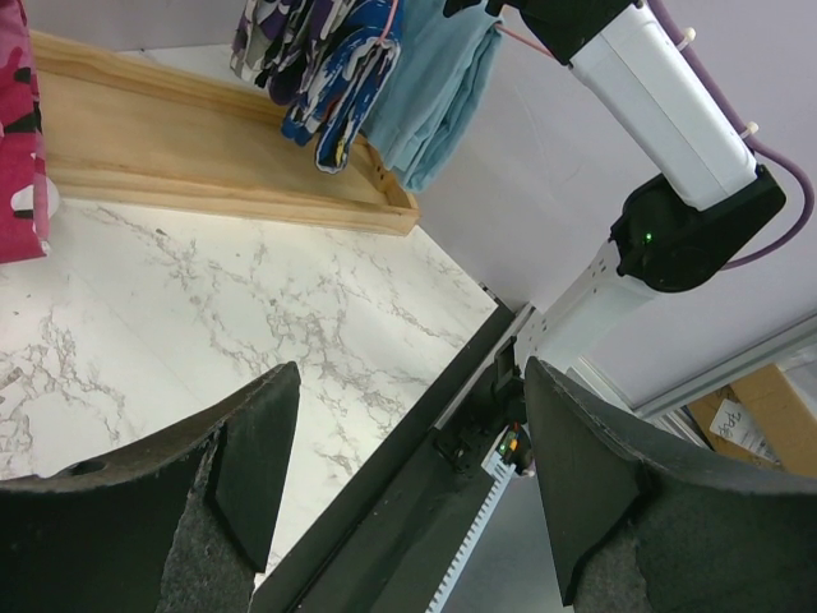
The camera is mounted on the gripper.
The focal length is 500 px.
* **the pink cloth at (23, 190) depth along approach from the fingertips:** 0.248 meters
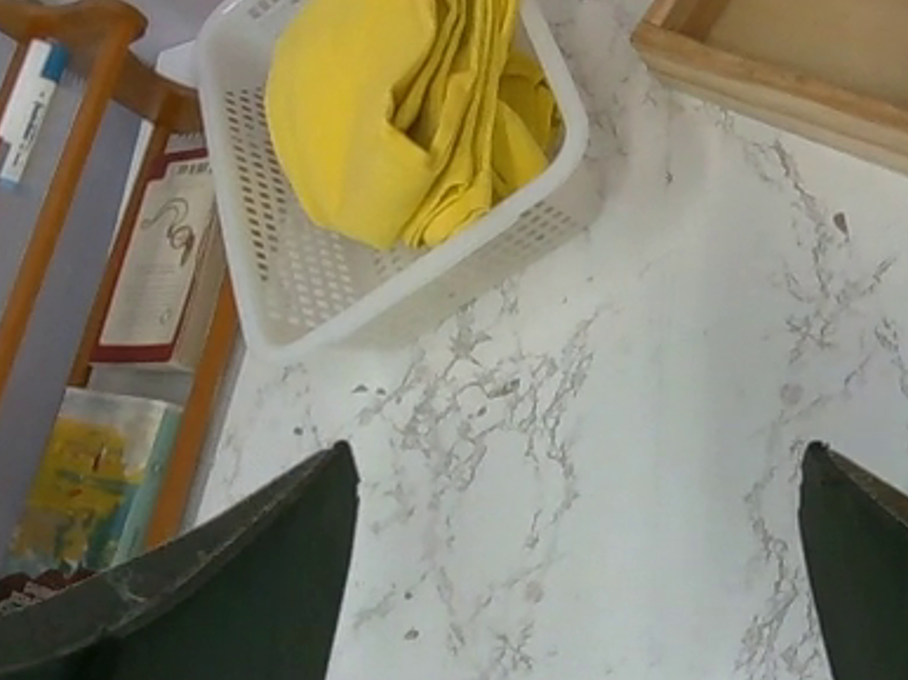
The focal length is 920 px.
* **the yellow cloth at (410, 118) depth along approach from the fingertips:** 0.354 meters
